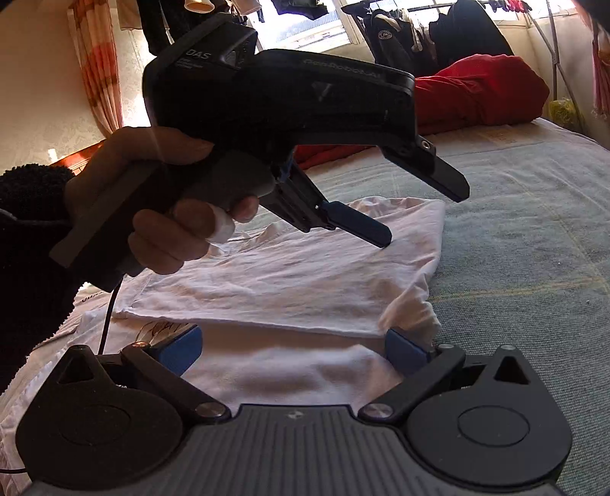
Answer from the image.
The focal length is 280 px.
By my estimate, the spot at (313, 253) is 26.0 cm from the camera.
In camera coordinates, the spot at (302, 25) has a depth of 176.2 cm.
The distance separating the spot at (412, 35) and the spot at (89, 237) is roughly 171.1 cm.
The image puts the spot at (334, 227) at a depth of 20.8 cm.
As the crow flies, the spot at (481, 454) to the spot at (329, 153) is 69.1 cm.
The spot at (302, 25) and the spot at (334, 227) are 249.8 cm apart.
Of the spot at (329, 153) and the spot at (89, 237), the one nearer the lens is the spot at (89, 237).
